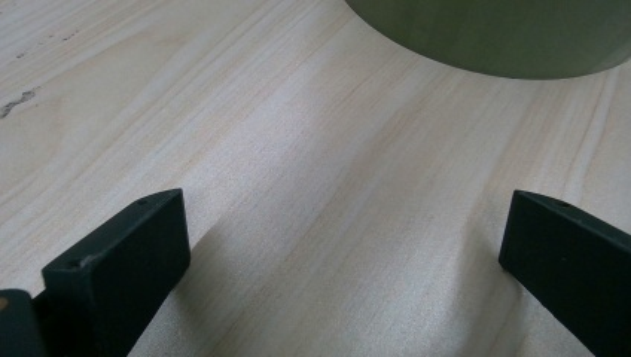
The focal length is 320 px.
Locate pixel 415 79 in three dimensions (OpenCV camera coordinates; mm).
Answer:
(41, -40, 130)

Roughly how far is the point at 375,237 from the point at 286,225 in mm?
28

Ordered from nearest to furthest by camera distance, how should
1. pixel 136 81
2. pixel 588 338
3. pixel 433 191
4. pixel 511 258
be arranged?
pixel 588 338
pixel 511 258
pixel 433 191
pixel 136 81

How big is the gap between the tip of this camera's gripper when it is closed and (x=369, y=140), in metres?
0.02

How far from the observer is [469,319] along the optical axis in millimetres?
90

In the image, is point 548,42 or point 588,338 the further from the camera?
point 548,42

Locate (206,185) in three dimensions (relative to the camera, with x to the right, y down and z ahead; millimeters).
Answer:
(-36, 2, 108)

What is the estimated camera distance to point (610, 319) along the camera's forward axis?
0.197 ft

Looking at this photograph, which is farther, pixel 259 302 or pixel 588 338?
pixel 259 302

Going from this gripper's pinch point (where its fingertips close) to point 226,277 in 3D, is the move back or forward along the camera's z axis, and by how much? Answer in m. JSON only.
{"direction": "back", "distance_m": 0.018}

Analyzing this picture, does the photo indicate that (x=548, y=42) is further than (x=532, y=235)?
Yes

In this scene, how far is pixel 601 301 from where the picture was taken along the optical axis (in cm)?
6.2

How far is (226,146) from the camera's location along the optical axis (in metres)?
0.12

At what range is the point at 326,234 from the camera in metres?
0.10

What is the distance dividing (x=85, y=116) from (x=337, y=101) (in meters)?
0.10

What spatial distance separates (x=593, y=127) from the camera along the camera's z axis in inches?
4.73

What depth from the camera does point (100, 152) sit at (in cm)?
11.3

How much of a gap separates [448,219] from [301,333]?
57mm

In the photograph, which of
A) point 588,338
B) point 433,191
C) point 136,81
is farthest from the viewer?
point 136,81

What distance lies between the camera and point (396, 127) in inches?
4.69

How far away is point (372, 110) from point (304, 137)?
0.094ft

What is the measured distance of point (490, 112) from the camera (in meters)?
0.12

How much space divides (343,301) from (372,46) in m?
0.10

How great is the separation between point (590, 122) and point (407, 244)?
8.9cm

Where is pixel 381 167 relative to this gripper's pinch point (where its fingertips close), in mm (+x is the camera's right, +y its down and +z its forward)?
(13, -10, -1)

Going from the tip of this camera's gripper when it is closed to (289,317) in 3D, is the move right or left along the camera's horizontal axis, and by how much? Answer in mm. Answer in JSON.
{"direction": "left", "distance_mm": 18}

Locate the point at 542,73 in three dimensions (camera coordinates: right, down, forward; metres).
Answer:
(0.091, -0.041, 0.127)
